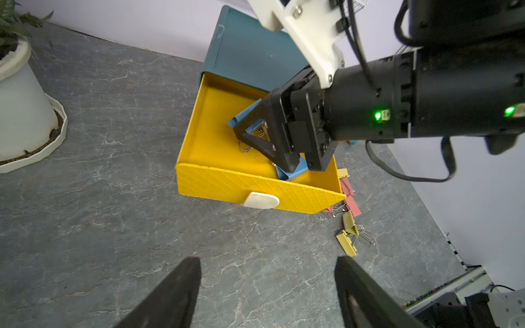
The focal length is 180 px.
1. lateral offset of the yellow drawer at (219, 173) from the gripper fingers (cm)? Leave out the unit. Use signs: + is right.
-4.1
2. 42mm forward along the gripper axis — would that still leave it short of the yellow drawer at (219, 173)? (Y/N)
Y
